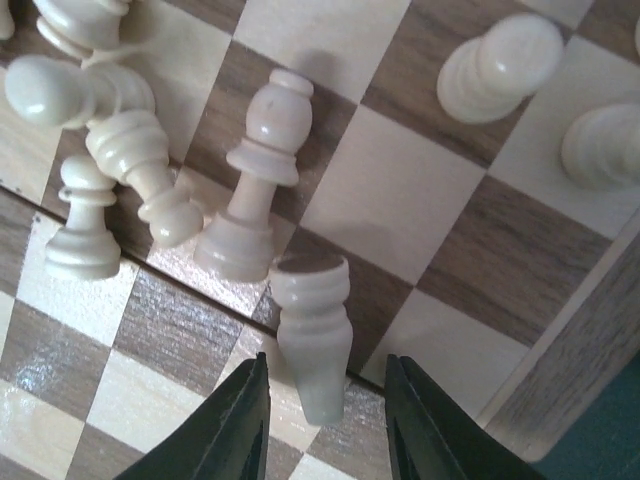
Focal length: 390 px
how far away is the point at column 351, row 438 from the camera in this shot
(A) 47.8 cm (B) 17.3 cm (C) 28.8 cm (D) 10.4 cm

(D)

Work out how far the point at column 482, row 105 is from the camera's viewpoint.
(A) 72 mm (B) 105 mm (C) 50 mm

(A)

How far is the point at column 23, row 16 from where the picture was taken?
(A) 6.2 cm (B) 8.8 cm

(B)

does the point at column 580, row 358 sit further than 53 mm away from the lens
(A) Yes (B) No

(A)

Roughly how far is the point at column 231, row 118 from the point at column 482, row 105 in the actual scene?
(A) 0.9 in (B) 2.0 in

(B)

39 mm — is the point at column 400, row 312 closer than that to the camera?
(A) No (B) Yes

(A)

